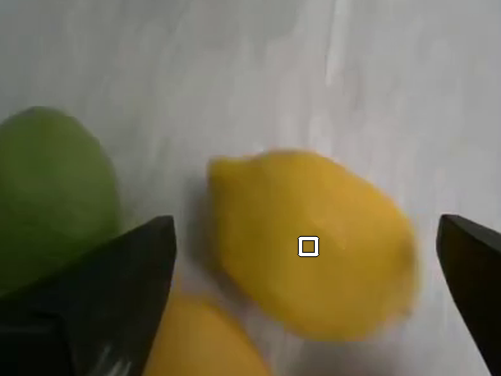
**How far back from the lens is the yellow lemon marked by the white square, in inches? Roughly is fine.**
4in.

